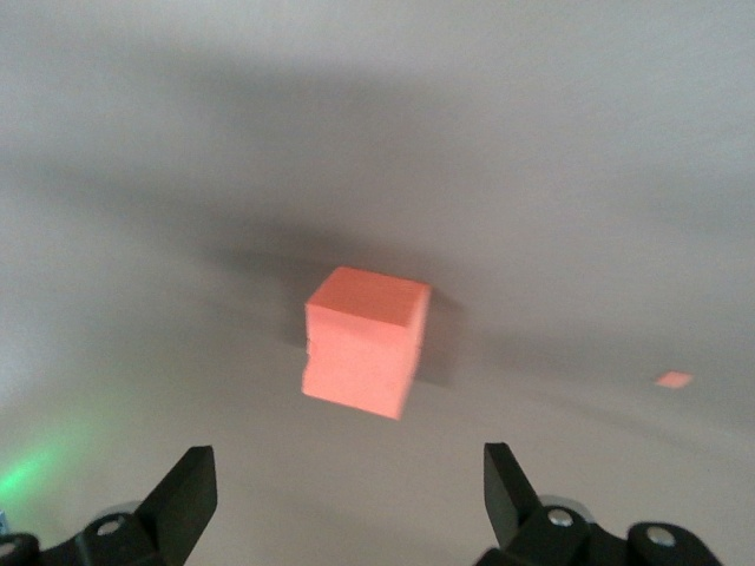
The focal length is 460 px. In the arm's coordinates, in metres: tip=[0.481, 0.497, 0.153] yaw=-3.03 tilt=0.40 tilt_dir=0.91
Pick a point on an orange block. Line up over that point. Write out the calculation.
Orange block: at (366, 317)
Where the gripper would land: (405, 333)
Gap right in the picture ≈ -0.022 m
Gap up in the picture ≈ 0.008 m
Picture right, in the arm's axes = (cos(yaw), sin(yaw)) = (cos(-3.03), sin(-3.03)) = (-0.994, -0.111)
Picture up, in the arm's axes = (-sin(yaw), cos(yaw)) = (0.111, -0.994)
Move = gap right × picture right + gap up × picture up = -0.022 × (-0.994, -0.111) + 0.008 × (0.111, -0.994) = (0.023, -0.006) m
Goal = tip + move = (0.481, 0.497) + (0.023, -0.006) = (0.504, 0.491) m
Distance to move = √(0.023² + (-0.006)²) = 0.024 m
Lined up before the move (within 0.02 m)? 0.024 ≥ 0.02, so no
